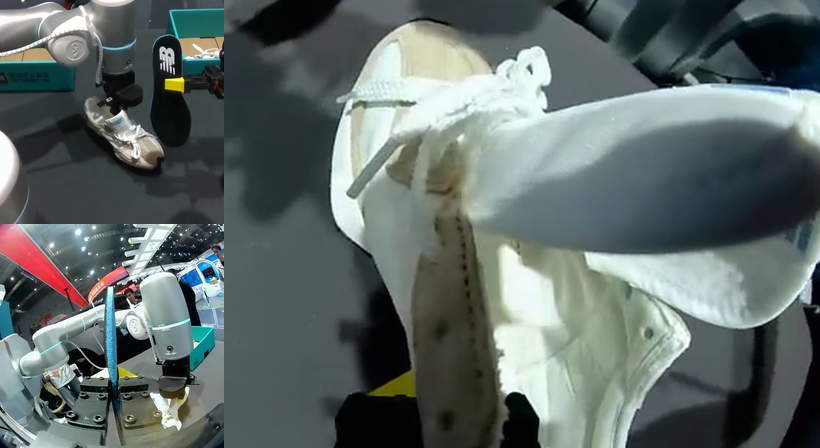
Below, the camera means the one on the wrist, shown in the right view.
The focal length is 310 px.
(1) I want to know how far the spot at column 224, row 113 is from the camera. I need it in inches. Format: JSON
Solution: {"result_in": 7}
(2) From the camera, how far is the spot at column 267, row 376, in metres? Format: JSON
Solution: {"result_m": 0.15}
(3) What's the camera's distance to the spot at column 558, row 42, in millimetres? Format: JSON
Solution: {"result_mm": 308}
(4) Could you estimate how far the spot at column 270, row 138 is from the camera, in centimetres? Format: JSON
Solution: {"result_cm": 19}
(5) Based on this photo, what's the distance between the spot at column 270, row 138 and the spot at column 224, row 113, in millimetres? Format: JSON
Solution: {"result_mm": 82}
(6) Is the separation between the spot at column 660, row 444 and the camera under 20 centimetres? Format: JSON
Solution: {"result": false}
